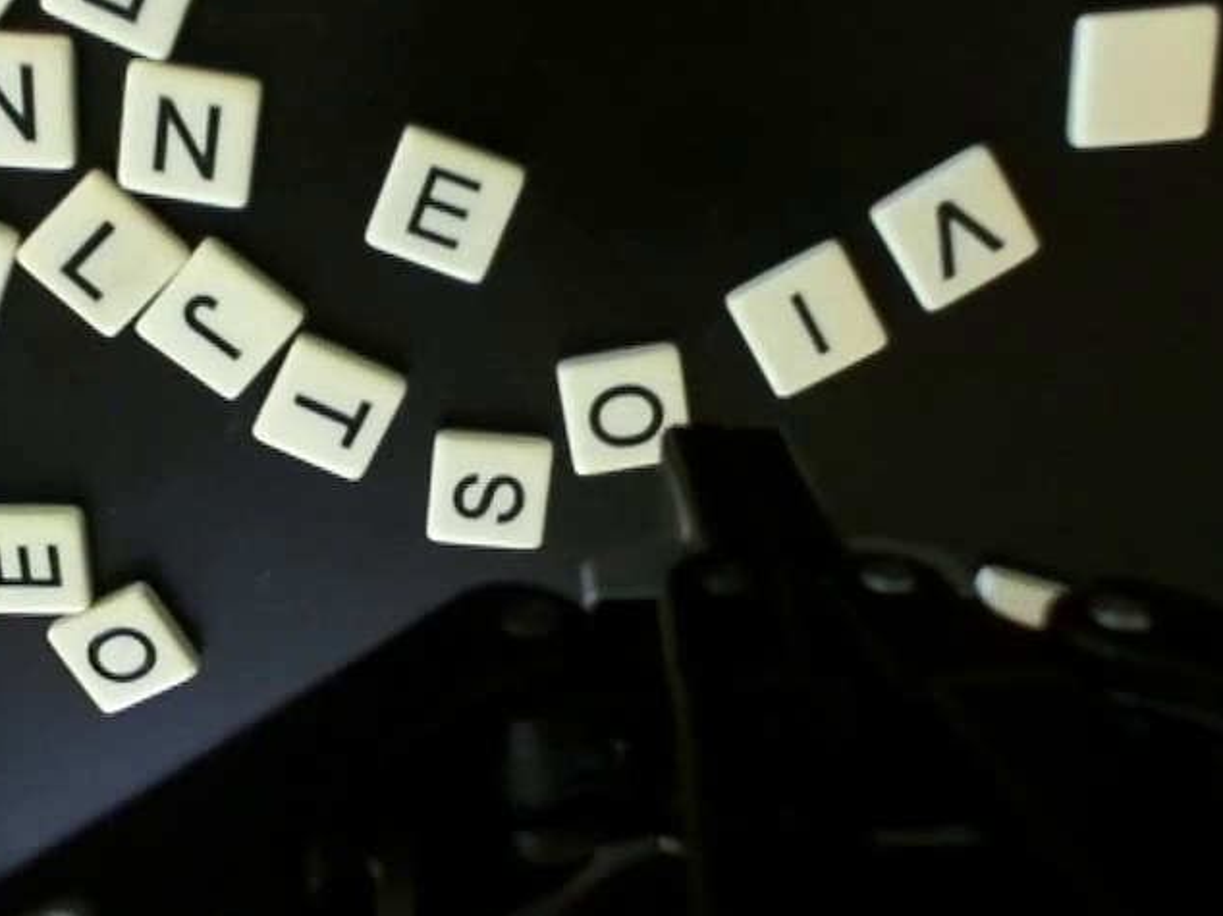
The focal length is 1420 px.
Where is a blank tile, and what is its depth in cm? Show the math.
Position in the image: (1142, 78)
Edges: (1069, 81), (1216, 72)
Apparent span = sqrt((1216 - 1069)^2 + (81 - 72)^2) = 147 px
Actual span ≈ 2.1 cm
Depth = focal length * actual span / apparent span = 1420 * 2.1 / 147 = 20.3 cm
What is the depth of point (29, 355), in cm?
21.8
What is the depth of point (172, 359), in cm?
21.8
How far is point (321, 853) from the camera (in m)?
0.094
